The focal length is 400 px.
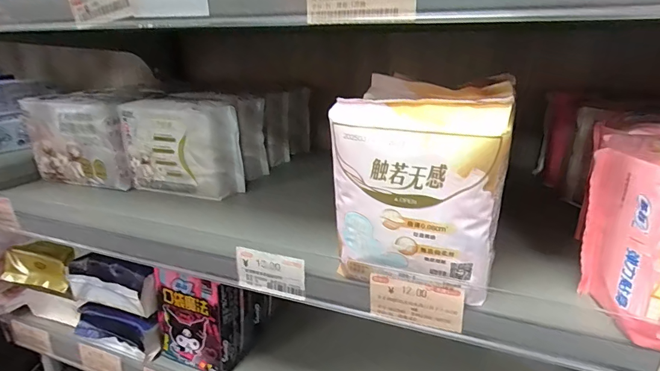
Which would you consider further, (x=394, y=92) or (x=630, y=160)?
(x=394, y=92)

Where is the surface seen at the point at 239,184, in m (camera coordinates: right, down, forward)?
(-0.094, -0.001, 0.415)

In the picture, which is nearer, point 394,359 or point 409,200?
point 409,200

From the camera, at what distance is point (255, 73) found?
2.181 feet

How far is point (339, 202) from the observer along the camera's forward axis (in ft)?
0.790

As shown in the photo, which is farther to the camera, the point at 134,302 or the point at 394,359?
the point at 394,359

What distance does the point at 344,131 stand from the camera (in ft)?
0.713

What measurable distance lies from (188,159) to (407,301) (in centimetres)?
25.0

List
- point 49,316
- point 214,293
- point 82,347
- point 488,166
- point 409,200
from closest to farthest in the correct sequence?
point 488,166 < point 409,200 < point 214,293 < point 82,347 < point 49,316

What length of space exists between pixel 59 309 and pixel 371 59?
0.474 metres

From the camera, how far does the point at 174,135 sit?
380 mm

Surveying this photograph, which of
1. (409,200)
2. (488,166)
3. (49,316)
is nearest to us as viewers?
(488,166)

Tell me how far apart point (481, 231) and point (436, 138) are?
0.188 ft

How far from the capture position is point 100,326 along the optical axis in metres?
0.400

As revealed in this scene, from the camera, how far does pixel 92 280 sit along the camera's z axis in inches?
14.79

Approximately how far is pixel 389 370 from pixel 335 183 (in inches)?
11.78

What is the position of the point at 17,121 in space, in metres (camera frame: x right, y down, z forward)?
(-0.357, -0.073, 0.458)

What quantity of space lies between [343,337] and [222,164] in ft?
0.748

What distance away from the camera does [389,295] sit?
247 mm

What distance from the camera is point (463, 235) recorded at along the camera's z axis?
215 millimetres

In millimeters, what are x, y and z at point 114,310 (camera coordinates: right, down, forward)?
(-211, 122, 392)

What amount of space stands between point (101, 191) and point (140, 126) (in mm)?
87

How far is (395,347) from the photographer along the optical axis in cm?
45.2
